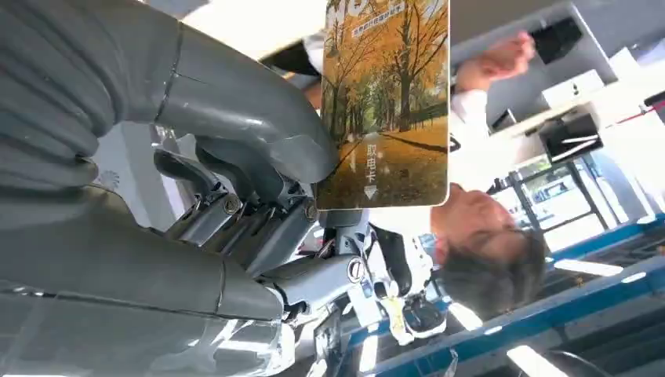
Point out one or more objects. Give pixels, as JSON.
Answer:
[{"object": "card", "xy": [386, 103]}]

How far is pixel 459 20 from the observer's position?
0.24 m

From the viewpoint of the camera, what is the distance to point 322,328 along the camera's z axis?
4508 millimetres
